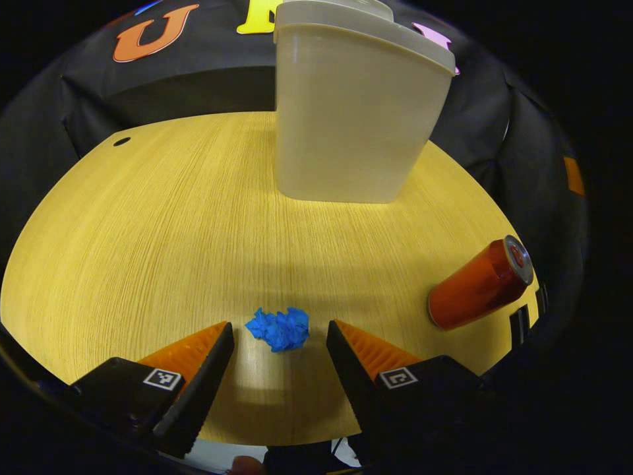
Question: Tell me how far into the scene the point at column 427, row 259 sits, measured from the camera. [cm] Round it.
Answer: 21

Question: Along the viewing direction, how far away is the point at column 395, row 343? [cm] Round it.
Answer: 15

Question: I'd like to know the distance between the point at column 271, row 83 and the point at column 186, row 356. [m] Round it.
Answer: 0.61

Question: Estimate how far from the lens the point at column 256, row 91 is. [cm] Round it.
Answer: 41

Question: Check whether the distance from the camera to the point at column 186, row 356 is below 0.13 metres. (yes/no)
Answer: yes

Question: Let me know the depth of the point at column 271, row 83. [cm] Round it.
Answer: 40

